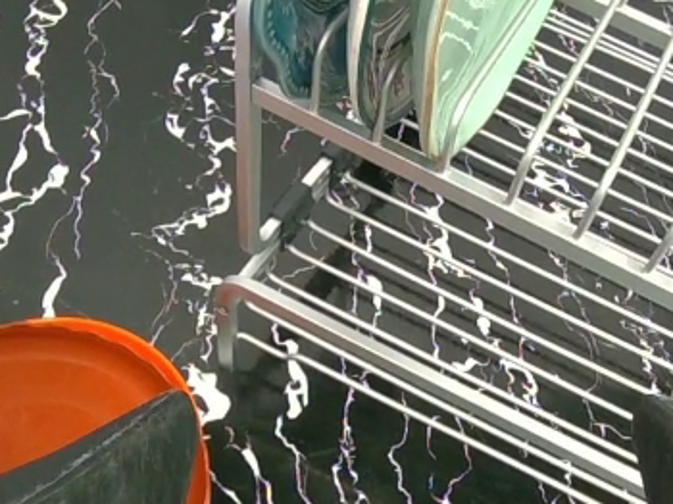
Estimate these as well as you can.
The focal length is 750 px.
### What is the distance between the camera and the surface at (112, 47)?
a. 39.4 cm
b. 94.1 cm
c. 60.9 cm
c

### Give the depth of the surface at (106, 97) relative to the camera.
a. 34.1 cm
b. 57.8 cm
b

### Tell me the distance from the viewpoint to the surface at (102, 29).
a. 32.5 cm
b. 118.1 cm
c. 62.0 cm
c

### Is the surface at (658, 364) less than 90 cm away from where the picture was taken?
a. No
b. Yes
b

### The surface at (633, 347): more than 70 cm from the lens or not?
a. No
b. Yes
a

